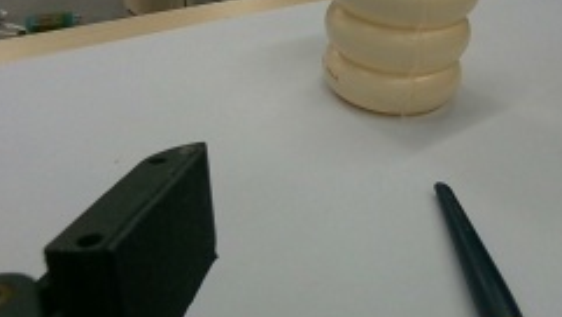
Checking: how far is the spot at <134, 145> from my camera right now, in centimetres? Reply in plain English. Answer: The range from the camera to the spot at <134, 145> is 32 centimetres.
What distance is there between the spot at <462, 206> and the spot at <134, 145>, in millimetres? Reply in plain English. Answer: The Euclidean distance from the spot at <462, 206> to the spot at <134, 145> measures 195 millimetres.
